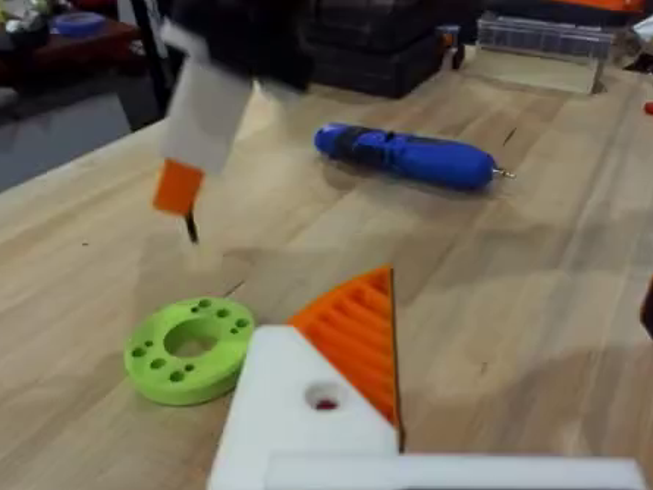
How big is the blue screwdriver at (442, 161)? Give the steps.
Physical size ≈ 22.7 cm
Edge pixels: (315, 134), (512, 177)
Size in the image = √((512 − 315)² + (177 − 134)²) = 202 px
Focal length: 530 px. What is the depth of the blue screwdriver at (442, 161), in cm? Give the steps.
Distance = focal length × physical size / size in the image = 530 × 22.7 / 202 = 59.6 cm
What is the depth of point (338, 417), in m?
0.142
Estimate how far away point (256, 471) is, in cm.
12.6
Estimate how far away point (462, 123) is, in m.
0.711
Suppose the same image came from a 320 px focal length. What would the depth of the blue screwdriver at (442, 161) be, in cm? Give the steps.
Distance = focal length × physical size / size in the image = 320 × 22.7 / 202 = 36.0 cm
